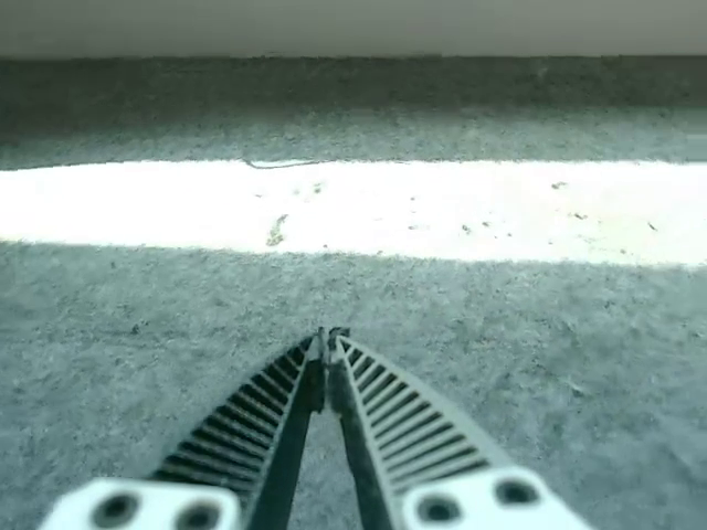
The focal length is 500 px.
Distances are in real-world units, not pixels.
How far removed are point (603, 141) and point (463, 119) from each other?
0.10m

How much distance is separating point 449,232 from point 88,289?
0.22 metres

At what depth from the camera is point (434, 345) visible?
0.26 meters

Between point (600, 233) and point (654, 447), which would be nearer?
point (654, 447)

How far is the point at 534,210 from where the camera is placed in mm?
317

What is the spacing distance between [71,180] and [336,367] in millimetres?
319

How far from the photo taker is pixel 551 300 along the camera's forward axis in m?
0.27

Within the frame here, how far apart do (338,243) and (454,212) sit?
0.08 m

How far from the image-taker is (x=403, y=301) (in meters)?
0.28

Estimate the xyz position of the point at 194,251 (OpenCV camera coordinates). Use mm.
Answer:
(-98, -9, 307)

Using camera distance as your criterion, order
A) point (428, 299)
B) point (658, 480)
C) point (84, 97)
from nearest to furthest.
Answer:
point (658, 480) < point (428, 299) < point (84, 97)

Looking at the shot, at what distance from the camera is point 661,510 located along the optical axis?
0.20 meters

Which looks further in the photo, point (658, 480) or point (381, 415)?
point (658, 480)

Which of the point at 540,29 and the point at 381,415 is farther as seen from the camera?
the point at 540,29

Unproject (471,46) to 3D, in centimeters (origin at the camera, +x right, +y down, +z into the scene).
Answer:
(10.4, -19.2, 43.9)

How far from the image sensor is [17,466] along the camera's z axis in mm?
229

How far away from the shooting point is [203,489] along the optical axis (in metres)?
0.07

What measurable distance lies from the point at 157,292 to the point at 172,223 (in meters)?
0.06

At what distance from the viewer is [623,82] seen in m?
0.41

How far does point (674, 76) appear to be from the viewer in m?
0.41

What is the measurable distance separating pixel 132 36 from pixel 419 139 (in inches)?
11.19

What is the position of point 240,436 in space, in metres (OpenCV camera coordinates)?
(-0.021, 0.032, 0.092)

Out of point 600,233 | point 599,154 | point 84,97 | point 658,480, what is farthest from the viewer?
point 84,97
